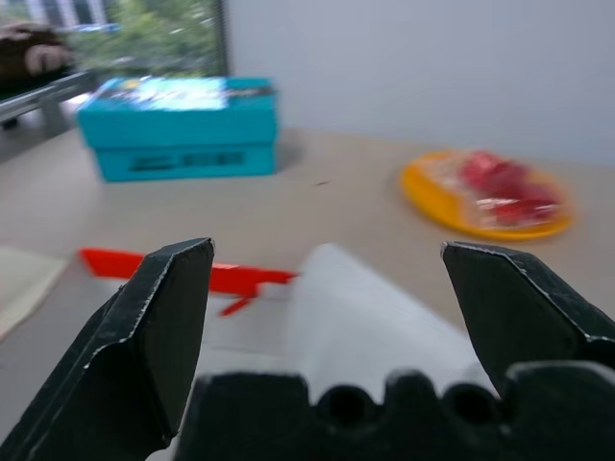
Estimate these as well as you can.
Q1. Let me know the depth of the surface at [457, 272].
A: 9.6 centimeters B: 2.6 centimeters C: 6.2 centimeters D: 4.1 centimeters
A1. A

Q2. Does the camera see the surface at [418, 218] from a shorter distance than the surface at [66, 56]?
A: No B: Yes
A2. B

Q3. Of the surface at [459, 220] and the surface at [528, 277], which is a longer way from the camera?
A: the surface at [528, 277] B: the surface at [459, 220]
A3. B

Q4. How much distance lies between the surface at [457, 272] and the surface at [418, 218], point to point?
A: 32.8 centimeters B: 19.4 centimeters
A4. A

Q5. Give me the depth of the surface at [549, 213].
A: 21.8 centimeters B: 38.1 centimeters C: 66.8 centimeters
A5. B

